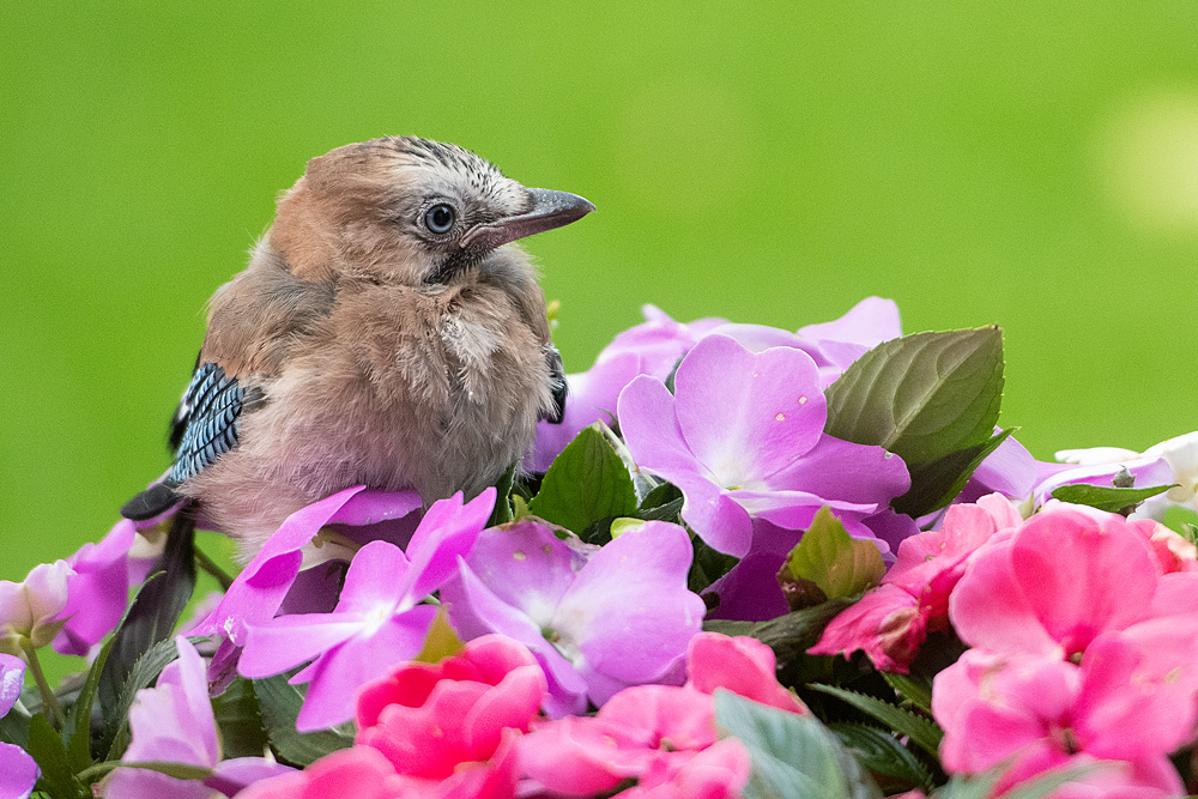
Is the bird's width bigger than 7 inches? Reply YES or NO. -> NO.
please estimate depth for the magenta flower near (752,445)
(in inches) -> 11.1 inches.
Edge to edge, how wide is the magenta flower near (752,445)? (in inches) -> 1.9 inches.
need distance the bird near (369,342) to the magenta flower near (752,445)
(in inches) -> 4.1 inches.
